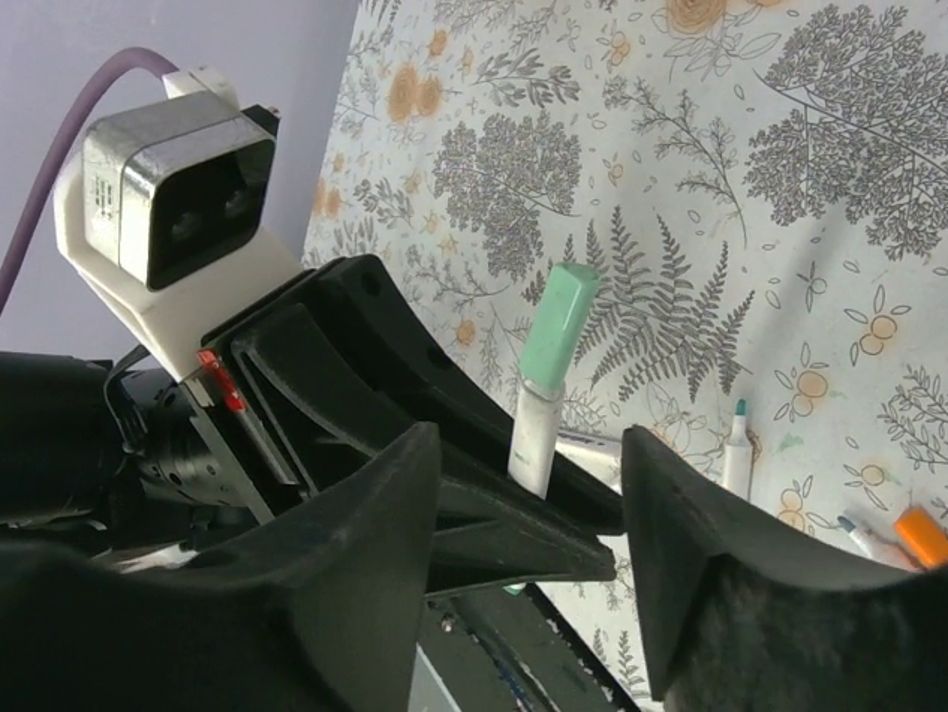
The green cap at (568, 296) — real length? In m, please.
0.033
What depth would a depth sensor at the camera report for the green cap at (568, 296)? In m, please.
0.153
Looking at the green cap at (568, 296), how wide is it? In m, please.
0.012
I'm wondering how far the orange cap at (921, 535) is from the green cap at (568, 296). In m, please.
0.177
